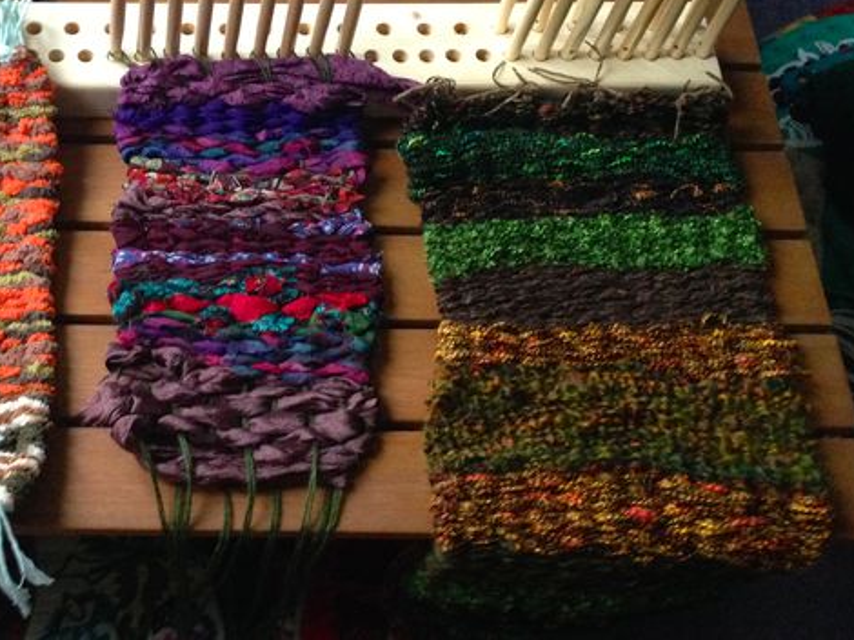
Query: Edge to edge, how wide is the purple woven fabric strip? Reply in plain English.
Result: Around 15.3cm, I'd say.
